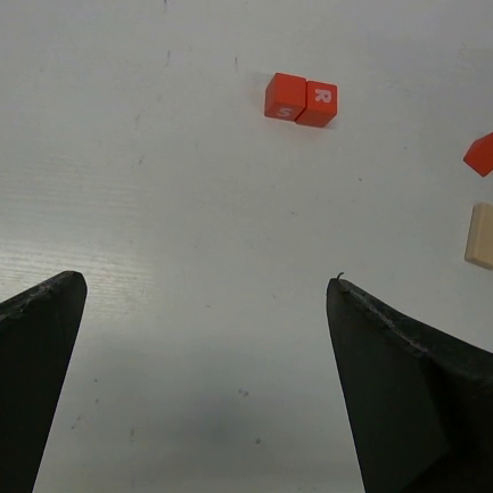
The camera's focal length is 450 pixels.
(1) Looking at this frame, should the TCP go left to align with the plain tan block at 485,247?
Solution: nope
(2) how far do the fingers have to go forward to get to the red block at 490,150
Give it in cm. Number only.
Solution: 26.9
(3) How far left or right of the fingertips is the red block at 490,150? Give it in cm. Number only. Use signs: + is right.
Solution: +27.4
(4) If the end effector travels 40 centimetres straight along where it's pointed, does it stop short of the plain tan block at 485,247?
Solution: nope
